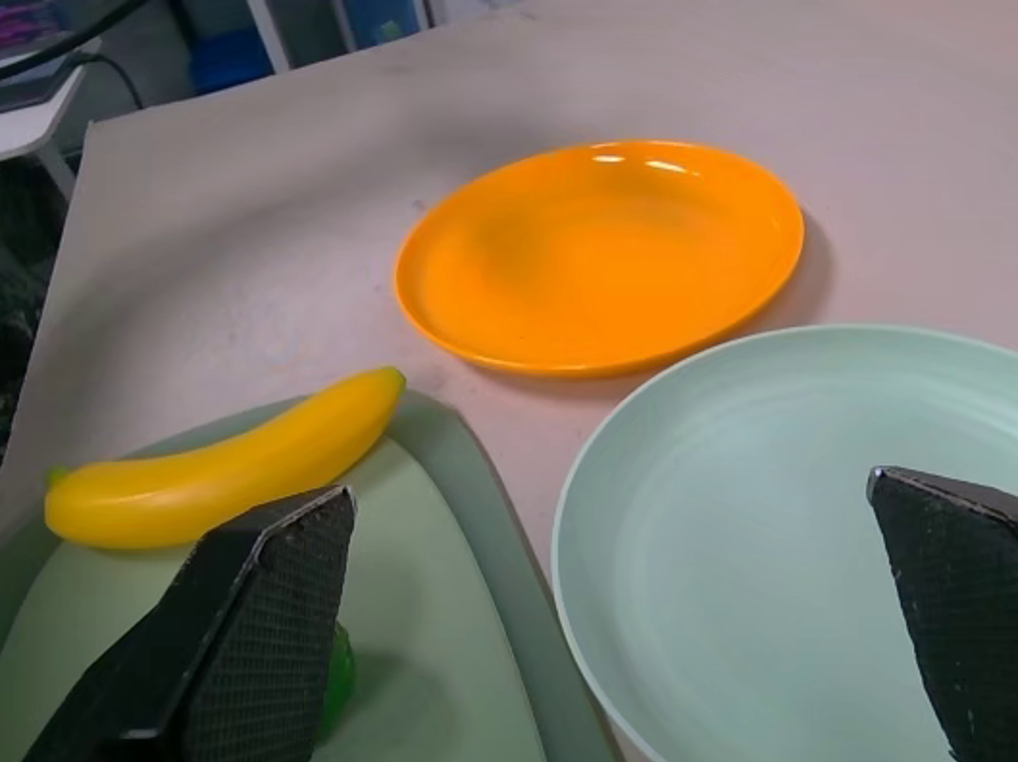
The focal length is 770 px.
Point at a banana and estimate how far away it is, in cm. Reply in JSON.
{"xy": [158, 501], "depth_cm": 27.0}
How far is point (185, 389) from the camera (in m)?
0.371
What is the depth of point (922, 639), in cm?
9.0
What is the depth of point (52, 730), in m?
0.057
